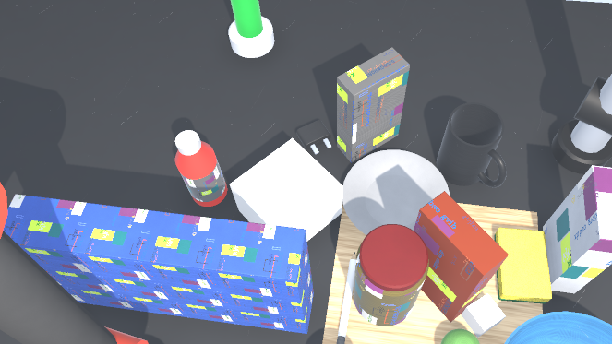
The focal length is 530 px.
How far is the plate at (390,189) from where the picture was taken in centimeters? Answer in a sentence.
I'd estimate 76.6 cm.
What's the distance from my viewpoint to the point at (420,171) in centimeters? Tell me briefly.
Estimated at 76.9 cm.
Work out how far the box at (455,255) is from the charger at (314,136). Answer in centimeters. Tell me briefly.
Close to 33.1 cm.
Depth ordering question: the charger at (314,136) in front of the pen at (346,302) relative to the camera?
nope
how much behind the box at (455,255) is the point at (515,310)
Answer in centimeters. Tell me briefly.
Something like 12.6 cm.
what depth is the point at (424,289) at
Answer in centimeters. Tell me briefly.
68.0 cm or so.
